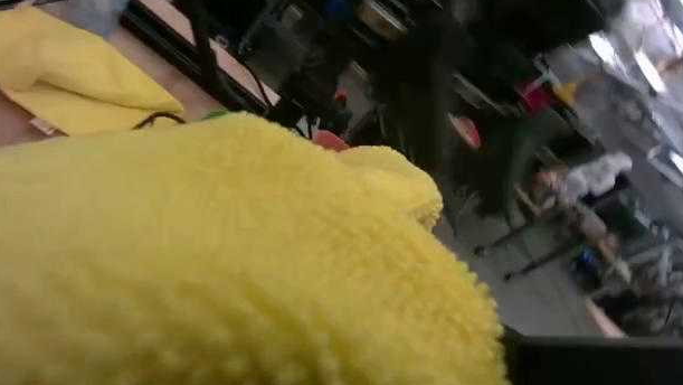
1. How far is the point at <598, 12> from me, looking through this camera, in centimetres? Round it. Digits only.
19
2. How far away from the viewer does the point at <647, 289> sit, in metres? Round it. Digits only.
4.15
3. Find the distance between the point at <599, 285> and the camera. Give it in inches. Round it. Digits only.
170
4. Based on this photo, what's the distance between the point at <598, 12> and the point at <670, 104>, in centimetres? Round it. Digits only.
485
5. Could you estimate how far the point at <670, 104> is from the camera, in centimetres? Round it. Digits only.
373
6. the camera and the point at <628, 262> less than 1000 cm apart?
yes
